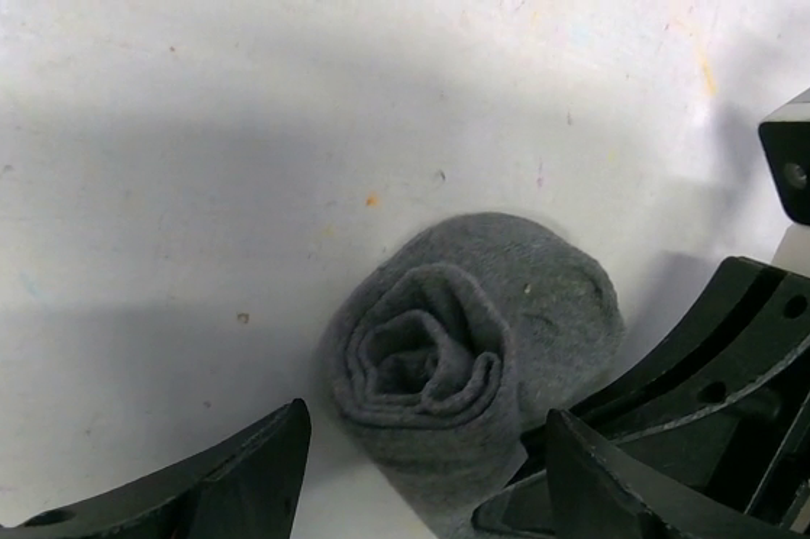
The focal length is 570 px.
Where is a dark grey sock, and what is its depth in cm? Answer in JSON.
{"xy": [489, 325], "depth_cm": 15.0}
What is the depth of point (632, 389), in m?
0.184
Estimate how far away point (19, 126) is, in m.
0.101
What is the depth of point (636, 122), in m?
0.188
